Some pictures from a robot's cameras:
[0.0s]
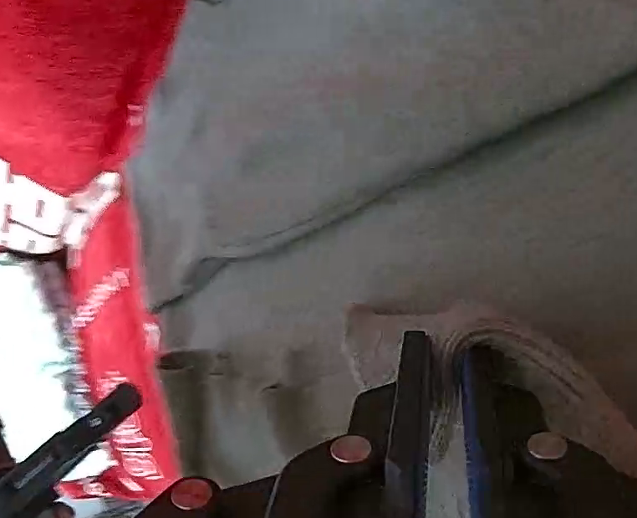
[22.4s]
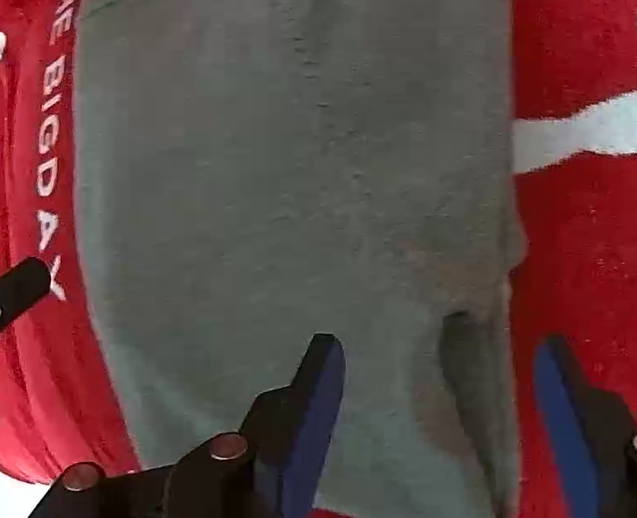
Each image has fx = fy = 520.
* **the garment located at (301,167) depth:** 18.7 centimetres
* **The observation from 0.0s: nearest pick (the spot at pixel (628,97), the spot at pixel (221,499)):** the spot at pixel (221,499)
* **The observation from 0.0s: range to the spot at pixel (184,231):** 33.1 centimetres
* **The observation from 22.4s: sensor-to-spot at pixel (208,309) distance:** 20.9 centimetres
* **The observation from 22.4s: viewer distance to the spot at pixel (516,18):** 18.8 centimetres
